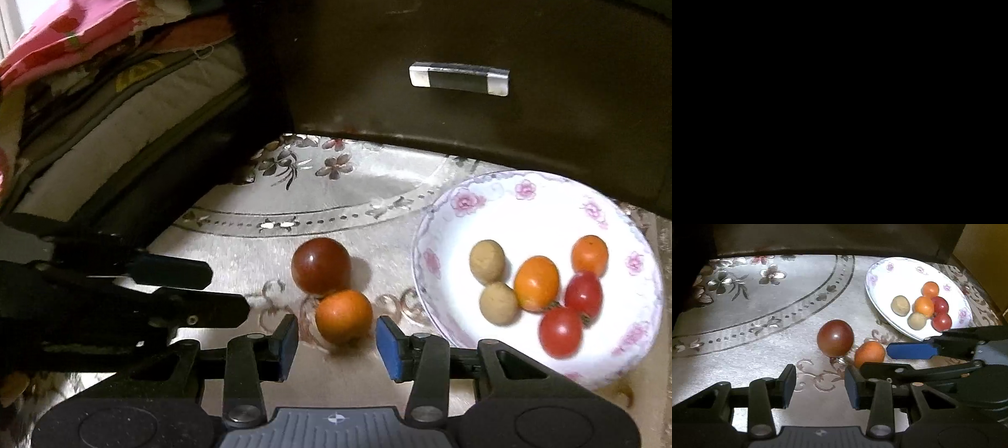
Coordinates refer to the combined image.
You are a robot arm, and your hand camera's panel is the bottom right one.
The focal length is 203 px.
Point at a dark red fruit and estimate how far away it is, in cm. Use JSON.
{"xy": [835, 337], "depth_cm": 20.7}
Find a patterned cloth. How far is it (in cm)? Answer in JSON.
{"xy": [764, 324], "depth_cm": 24.7}
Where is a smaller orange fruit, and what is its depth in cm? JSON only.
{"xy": [869, 354], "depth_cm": 20.4}
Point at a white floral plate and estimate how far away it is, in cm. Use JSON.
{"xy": [876, 280], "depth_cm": 29.7}
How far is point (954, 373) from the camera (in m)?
0.113
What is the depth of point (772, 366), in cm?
21.2
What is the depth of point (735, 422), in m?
0.166
